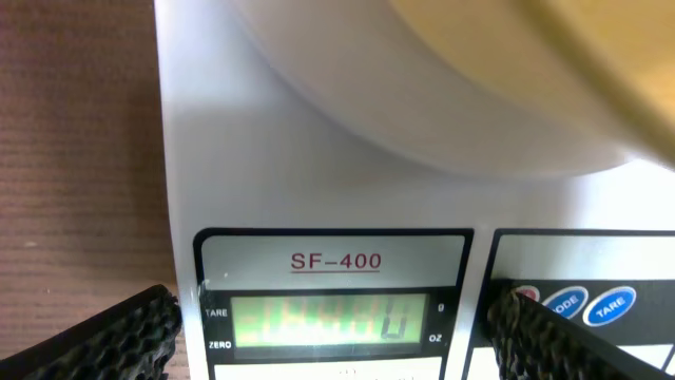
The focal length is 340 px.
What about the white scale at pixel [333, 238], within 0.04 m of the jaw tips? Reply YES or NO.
YES
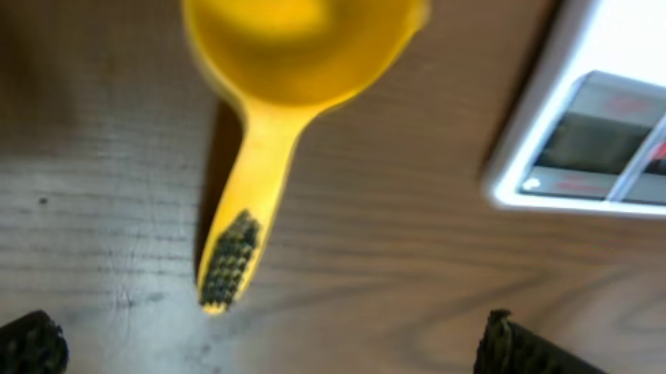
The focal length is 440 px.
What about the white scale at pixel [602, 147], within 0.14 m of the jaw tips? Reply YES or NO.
NO
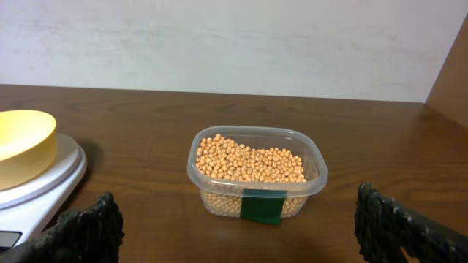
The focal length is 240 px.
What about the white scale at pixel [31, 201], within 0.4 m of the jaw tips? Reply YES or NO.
YES
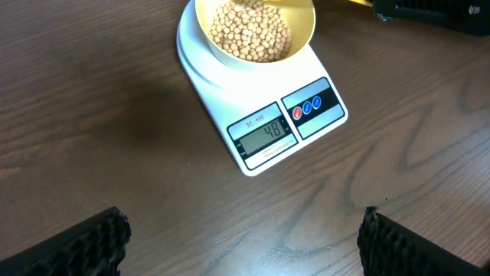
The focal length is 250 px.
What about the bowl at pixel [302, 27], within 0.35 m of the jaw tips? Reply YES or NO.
YES
